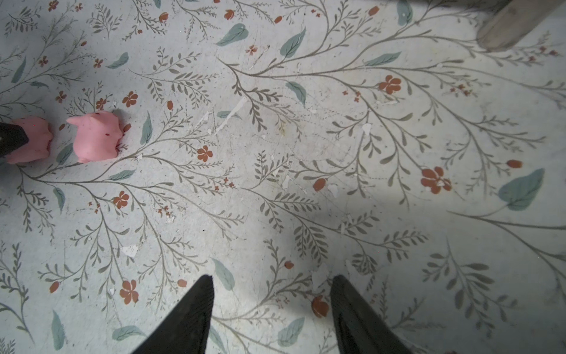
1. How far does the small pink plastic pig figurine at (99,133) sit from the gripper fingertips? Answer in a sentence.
The small pink plastic pig figurine at (99,133) is located 19.0 cm from the end effector's fingertips.
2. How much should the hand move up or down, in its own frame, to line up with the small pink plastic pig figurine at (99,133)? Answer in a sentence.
The TCP, moving up or down in the gripper's frame to center on the small pink plastic pig figurine at (99,133), needs to go 3.7 cm up.
